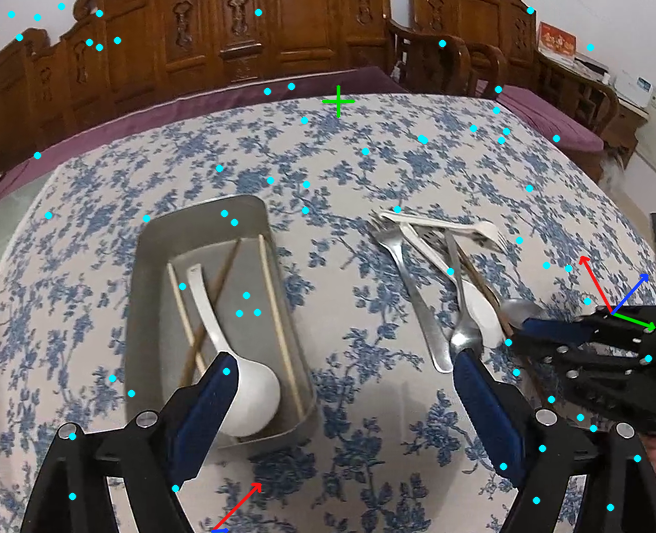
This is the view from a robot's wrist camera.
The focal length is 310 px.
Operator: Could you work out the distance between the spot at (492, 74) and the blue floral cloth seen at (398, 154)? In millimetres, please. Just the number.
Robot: 565
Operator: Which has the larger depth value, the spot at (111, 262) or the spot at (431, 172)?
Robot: spot at (431, 172)
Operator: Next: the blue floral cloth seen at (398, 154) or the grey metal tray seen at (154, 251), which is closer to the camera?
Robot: grey metal tray
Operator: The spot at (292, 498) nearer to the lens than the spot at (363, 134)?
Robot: yes
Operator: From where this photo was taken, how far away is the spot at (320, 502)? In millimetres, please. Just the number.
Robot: 161
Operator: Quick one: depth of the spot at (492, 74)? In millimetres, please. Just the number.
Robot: 655
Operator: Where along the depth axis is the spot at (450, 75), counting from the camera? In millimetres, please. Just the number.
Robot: 675
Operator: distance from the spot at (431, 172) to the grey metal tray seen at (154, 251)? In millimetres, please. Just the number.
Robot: 348
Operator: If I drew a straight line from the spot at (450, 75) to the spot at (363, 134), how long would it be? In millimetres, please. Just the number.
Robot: 461
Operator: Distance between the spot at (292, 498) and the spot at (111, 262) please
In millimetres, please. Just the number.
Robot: 307
